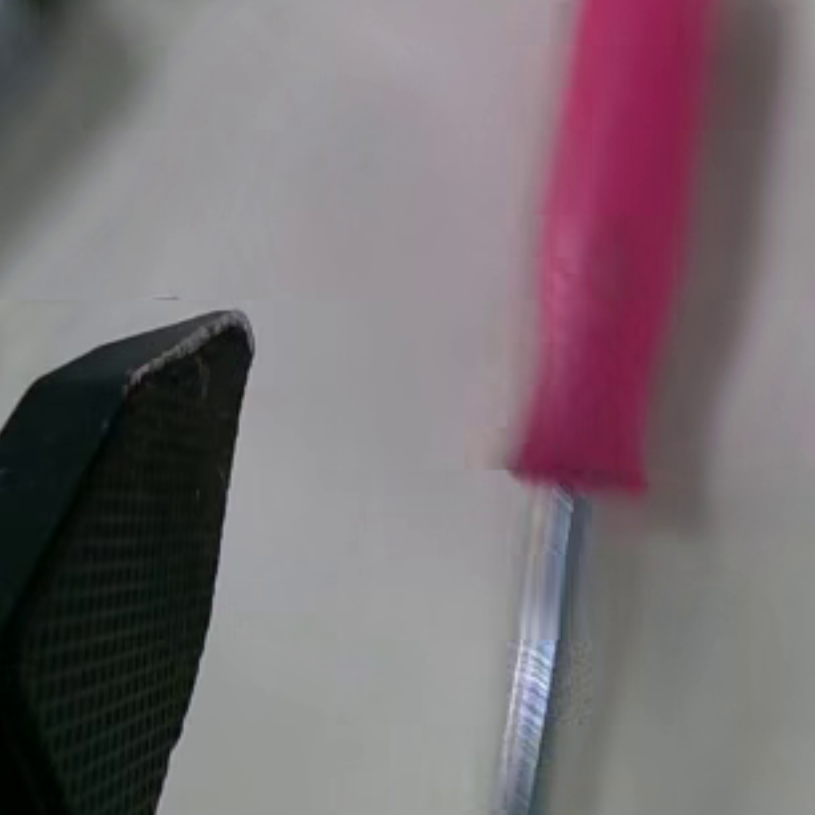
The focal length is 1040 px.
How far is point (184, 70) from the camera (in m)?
0.15
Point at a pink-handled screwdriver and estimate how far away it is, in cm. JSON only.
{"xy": [622, 176], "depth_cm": 13.6}
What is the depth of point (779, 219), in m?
0.14
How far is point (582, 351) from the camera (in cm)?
12.8
